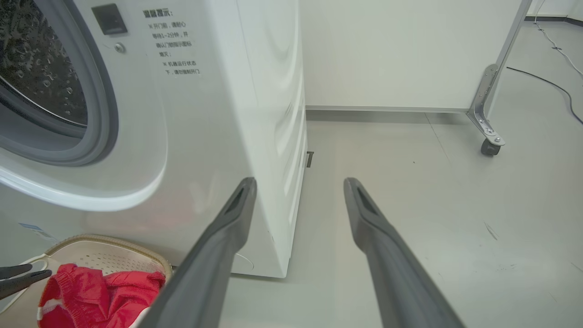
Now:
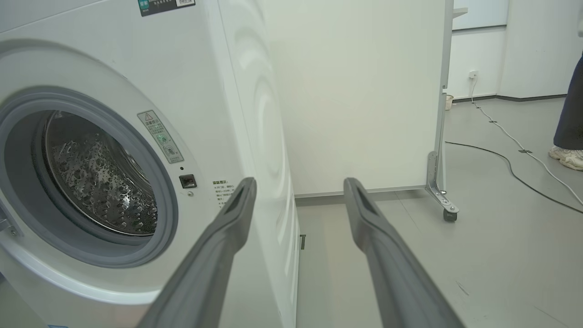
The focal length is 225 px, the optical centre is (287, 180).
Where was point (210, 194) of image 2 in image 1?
[147, 44]
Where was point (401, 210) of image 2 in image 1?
[430, 137]
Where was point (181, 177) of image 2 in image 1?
[96, 10]
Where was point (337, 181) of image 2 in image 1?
[360, 93]
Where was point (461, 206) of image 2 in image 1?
[506, 139]
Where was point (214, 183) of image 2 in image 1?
[147, 15]
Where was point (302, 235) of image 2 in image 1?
[310, 152]
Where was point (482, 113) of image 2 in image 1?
[544, 36]
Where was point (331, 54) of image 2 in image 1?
out of view
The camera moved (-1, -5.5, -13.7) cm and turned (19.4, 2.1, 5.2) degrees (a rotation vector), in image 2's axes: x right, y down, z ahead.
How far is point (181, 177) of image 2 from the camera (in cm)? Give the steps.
Match in image 1: (96, 10)
Lens distortion: too large to triangulate
Depth by eye ≈ 33.8 cm
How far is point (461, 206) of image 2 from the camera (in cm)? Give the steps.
Match in image 1: (506, 139)
Lens distortion: too large to triangulate
Depth by eye ≈ 93.2 cm
